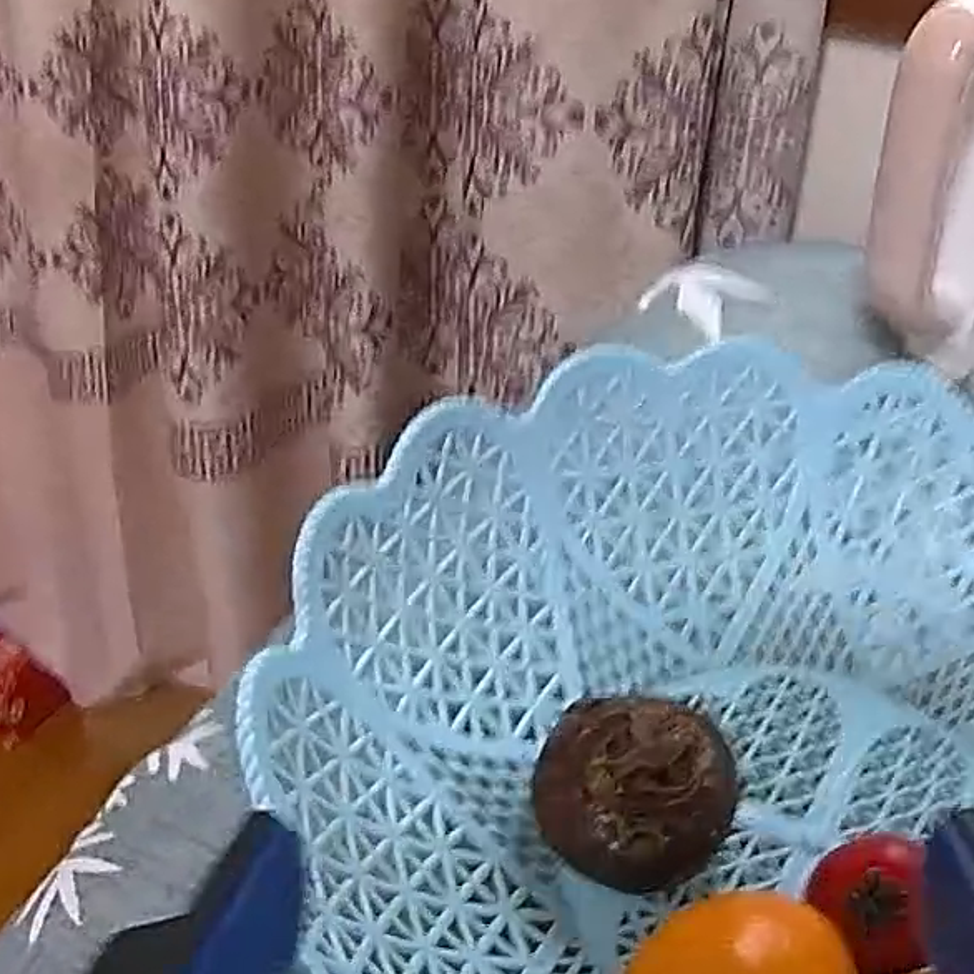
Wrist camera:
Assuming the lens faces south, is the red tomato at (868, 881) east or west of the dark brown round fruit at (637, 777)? west
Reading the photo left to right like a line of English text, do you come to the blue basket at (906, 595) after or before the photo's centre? after
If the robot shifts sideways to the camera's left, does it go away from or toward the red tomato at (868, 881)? away from
